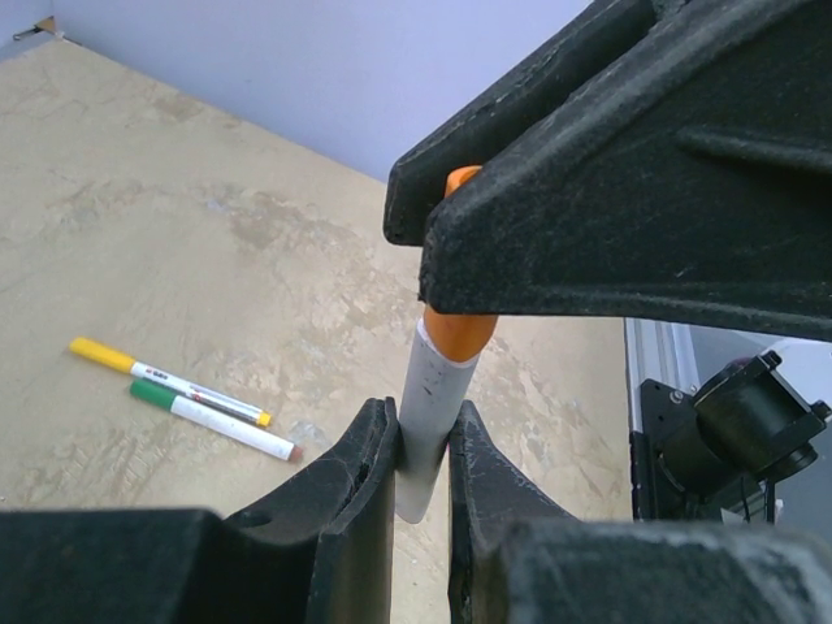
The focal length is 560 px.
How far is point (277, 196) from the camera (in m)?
0.571
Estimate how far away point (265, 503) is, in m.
0.080
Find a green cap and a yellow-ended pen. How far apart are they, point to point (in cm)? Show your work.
Green cap: pixel (146, 390), depth ≈ 37.8 cm
Yellow-ended pen: pixel (85, 347), depth ≈ 37.9 cm
Difference in the image plane ≈ 5.2 cm
Depth difference = 37.9 - 37.8 = 0.1 cm
Total distance = sqrt(difference in the image plane^2 + depth difference^2) = sqrt(5.2^2 + 0.1^2) = 5.2 cm
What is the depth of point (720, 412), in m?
0.427
